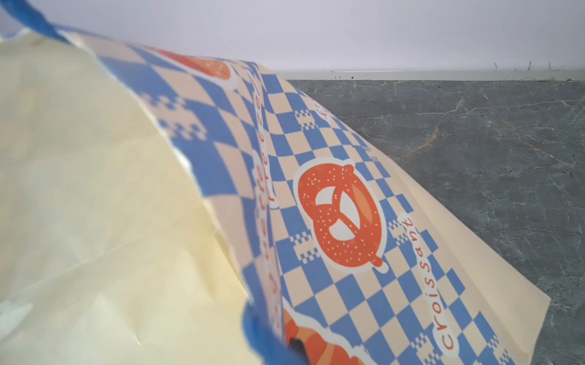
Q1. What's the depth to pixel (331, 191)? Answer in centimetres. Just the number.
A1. 17.3

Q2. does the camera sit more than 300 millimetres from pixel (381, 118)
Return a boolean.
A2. true

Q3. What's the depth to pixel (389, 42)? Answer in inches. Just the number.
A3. 19.9

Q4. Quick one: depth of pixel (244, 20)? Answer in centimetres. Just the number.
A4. 51.1

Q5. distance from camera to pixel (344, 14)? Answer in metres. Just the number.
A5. 0.481

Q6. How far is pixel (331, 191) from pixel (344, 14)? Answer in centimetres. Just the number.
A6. 40.4

